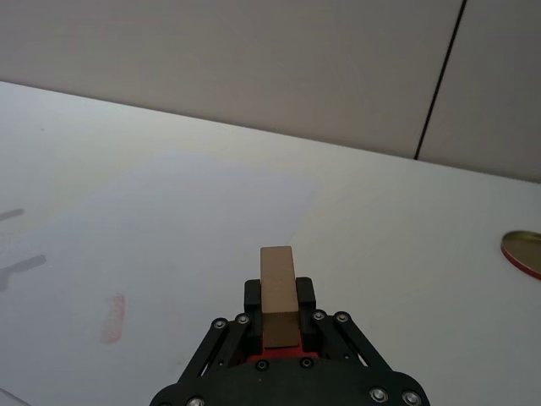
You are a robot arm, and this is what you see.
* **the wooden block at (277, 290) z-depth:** 7 inches
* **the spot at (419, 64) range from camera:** 15 inches
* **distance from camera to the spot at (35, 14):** 21 inches
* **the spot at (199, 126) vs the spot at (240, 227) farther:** the spot at (199, 126)
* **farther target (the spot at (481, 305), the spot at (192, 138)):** the spot at (192, 138)
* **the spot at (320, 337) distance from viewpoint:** 6 inches
